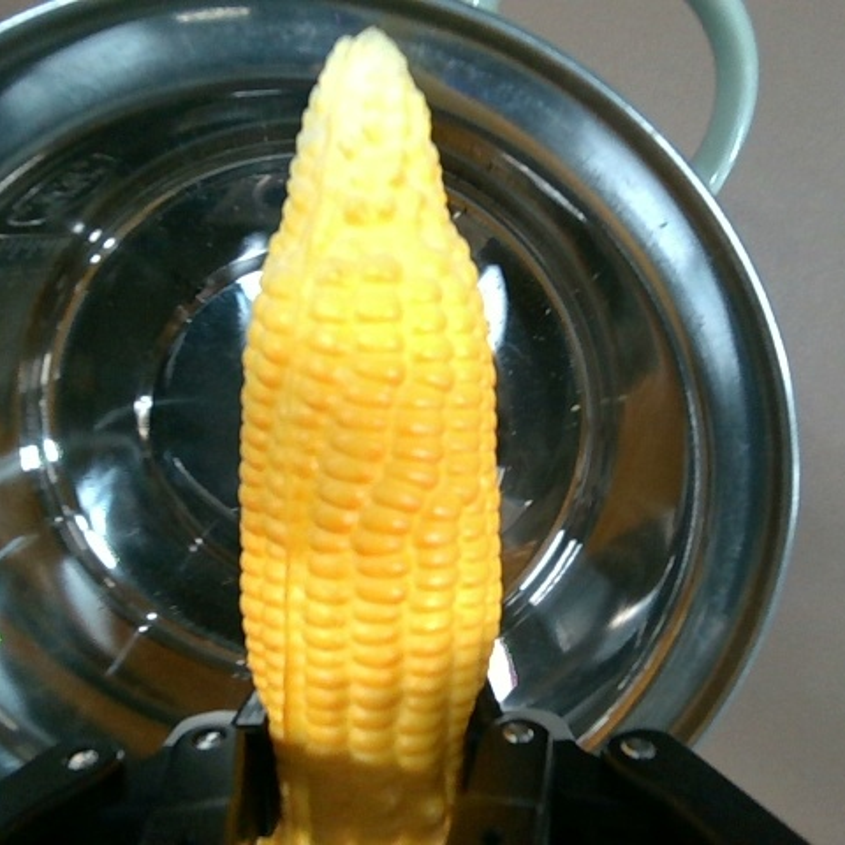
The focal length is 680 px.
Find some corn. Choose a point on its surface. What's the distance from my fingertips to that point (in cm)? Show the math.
Where the fingertips would meet: pixel (380, 673), depth ≈ 16.4 cm
Corn: pixel (372, 594), depth ≈ 11.0 cm
Ahead = object depth - fingertip depth = 11.0 - 16.4 = -5.4 cm
Right of the fingertips ≈ 0.2 cm
Down from the fingertips ≈ -3.3 cm
Total distance = √(ahead² + right² + down²) = √((-5.4)² + 0.2² + (-3.3)²) = 6.3 cm
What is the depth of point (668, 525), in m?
0.190
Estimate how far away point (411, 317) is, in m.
0.102
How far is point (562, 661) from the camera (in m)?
0.210
